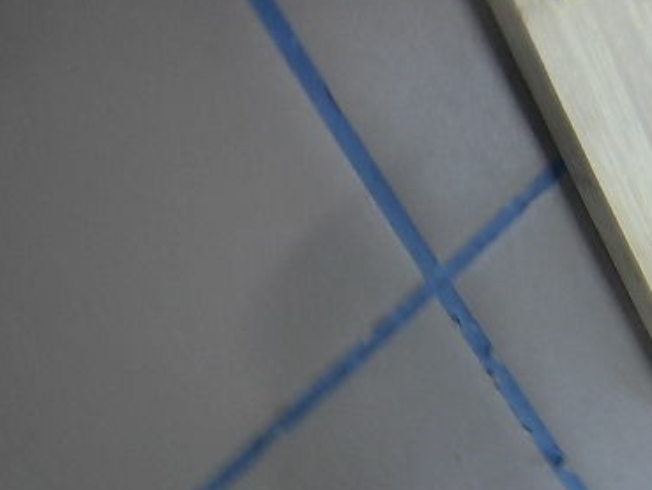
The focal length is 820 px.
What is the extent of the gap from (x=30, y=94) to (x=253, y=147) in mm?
92

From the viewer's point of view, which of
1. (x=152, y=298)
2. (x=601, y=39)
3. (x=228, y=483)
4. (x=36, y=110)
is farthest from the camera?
(x=601, y=39)

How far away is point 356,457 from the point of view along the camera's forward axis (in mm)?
387

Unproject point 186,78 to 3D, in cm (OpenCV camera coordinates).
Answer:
(-5.6, -6.7, 33.4)

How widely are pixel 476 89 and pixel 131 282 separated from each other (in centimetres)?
18.1

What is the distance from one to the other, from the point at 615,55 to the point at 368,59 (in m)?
0.12

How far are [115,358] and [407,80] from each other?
0.18 m

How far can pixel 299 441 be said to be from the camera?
1.227 feet

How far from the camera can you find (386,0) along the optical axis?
367 millimetres

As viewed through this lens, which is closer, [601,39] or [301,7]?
[301,7]

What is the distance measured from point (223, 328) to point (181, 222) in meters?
0.05

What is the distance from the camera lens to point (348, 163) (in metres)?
0.37

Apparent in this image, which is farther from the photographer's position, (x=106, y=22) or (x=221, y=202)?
(x=221, y=202)

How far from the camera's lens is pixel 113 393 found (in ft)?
1.10

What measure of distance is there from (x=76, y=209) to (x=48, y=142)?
28mm

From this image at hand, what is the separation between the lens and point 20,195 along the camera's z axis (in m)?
0.31

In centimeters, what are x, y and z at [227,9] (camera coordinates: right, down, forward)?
(-4.0, -9.5, 33.8)

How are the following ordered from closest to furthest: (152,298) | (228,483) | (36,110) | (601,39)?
1. (36,110)
2. (152,298)
3. (228,483)
4. (601,39)

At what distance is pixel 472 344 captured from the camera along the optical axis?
0.41 m

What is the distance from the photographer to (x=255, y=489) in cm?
36.7

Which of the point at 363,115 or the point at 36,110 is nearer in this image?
the point at 36,110

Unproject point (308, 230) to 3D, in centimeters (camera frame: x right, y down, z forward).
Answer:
(-0.8, -0.6, 36.4)

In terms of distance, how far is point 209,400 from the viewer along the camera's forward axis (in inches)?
13.91
